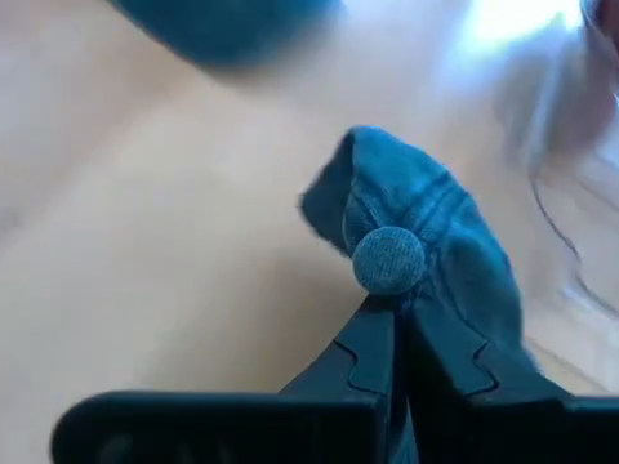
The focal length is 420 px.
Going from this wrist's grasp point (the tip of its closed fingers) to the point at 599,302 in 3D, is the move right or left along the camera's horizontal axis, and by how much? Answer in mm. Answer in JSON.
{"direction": "right", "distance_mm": 209}

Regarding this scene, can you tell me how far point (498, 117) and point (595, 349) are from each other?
207 millimetres

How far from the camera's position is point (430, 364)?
0.217 feet

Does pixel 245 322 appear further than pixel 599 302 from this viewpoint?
No

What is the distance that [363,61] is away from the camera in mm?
337

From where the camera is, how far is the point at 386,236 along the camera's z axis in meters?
0.092

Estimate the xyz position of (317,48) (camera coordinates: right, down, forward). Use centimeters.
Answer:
(0.7, -14.4, 32.8)

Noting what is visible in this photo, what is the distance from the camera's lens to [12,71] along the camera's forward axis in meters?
0.249

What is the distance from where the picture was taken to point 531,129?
0.366 metres

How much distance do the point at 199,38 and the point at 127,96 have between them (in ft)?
0.231

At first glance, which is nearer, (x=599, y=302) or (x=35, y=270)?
(x=35, y=270)

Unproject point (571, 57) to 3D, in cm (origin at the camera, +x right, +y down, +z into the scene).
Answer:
(28.9, -19.3, 43.6)

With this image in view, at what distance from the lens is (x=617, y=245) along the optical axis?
34.0cm

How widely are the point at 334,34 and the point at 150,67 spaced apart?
0.488ft

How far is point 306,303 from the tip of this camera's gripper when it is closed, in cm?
13.9

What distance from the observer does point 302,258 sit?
254 millimetres

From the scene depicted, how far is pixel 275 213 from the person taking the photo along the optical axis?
0.260 m

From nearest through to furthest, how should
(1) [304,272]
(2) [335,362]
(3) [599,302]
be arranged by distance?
(2) [335,362] < (1) [304,272] < (3) [599,302]

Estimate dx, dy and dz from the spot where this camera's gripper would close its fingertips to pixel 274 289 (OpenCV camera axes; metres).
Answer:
(-0.039, 0.013, 0.133)

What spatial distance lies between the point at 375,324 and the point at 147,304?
0.169 m

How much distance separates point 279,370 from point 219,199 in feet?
0.344

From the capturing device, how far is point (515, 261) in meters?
0.301

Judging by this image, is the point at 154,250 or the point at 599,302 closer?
the point at 154,250

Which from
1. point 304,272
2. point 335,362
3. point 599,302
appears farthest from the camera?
point 599,302

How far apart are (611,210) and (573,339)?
0.145 metres

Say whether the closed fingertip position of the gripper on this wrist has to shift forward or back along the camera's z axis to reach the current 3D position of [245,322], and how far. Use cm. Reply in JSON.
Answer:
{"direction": "forward", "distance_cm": 12.1}

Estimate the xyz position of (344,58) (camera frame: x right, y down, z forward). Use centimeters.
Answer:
(2.9, -13.8, 33.2)
